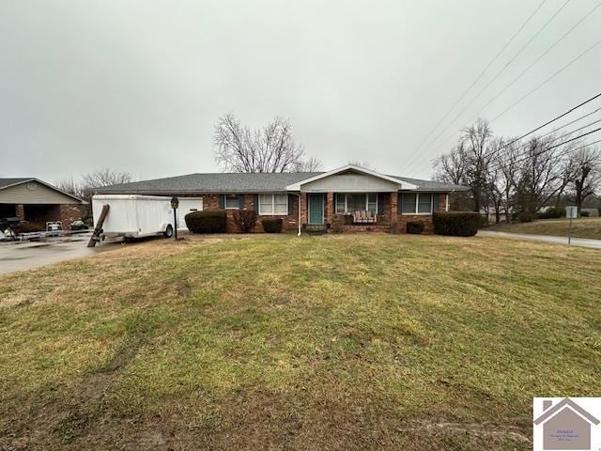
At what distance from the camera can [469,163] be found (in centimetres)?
3241

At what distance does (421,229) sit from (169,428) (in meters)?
15.0

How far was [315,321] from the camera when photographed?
3416 millimetres

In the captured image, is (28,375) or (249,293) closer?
(28,375)

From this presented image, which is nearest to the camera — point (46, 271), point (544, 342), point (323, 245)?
point (544, 342)

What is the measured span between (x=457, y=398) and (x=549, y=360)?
138 centimetres

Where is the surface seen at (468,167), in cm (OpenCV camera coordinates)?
(2185, -753, 3253)

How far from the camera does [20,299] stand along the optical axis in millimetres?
4219

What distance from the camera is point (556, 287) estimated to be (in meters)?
4.80

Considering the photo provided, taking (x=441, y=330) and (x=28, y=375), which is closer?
(x=28, y=375)

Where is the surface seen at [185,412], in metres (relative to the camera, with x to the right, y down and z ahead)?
(-0.88, 1.43, 1.92)

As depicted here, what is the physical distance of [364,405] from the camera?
1980 millimetres

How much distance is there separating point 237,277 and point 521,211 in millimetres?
36915

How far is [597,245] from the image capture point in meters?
13.1

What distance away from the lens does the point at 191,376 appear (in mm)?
2338

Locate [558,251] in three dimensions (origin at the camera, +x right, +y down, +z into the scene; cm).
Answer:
(944, 95, 914)

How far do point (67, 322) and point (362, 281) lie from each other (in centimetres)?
479

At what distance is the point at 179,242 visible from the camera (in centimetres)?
1027

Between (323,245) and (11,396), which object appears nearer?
(11,396)

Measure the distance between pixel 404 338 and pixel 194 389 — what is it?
2303 mm

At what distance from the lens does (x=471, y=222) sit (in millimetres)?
13461

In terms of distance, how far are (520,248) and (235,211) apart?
13.3 metres

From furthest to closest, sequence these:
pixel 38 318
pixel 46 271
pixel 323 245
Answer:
1. pixel 323 245
2. pixel 46 271
3. pixel 38 318
